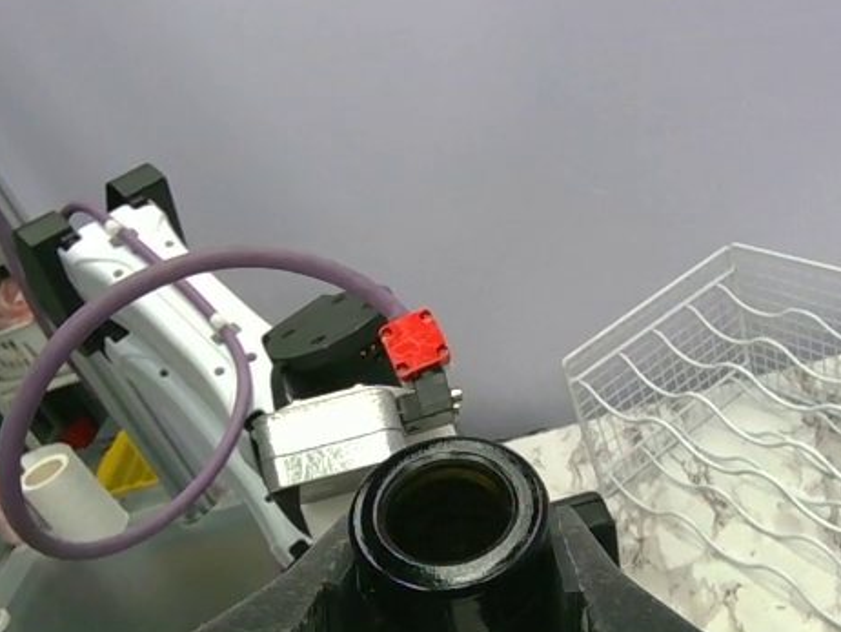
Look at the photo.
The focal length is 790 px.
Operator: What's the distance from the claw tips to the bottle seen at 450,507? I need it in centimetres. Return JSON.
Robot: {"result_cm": 1.7}
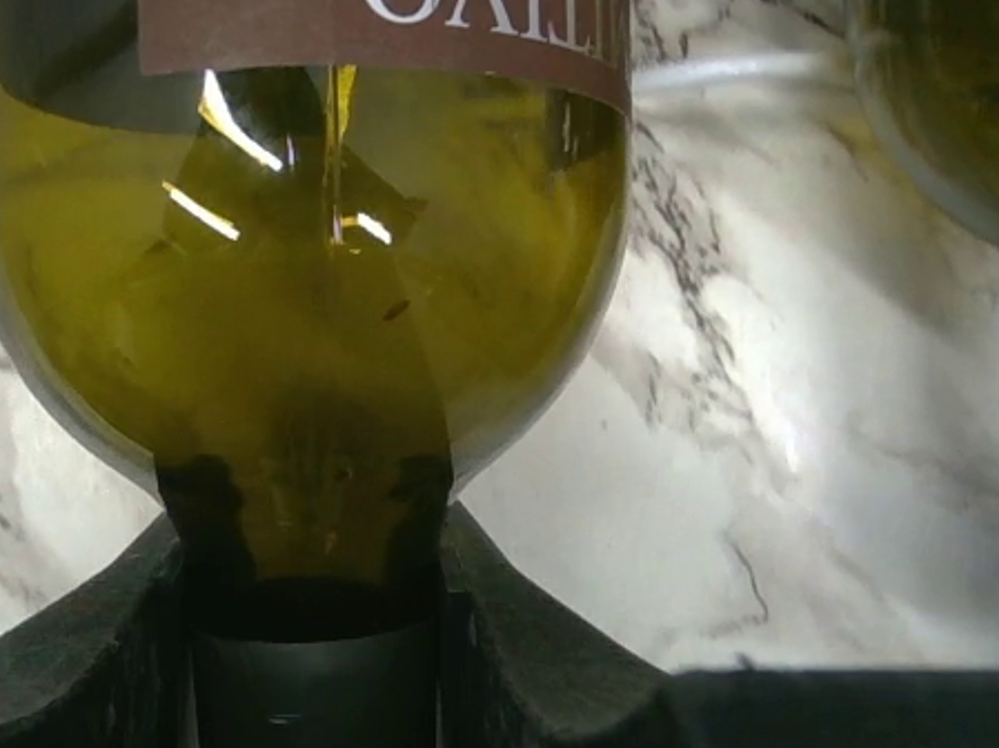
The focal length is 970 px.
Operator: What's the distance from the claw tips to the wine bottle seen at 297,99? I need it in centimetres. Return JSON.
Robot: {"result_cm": 7.6}
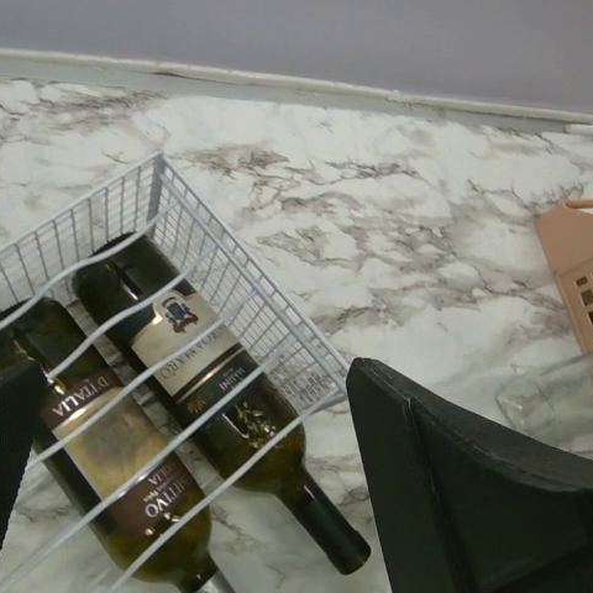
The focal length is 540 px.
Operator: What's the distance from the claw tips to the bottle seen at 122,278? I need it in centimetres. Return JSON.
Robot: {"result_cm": 24.3}
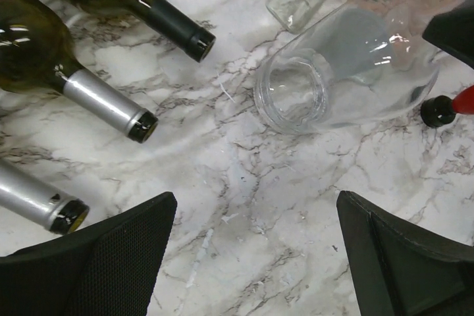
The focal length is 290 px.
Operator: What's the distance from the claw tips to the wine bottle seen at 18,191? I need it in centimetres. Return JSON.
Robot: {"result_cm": 17.8}
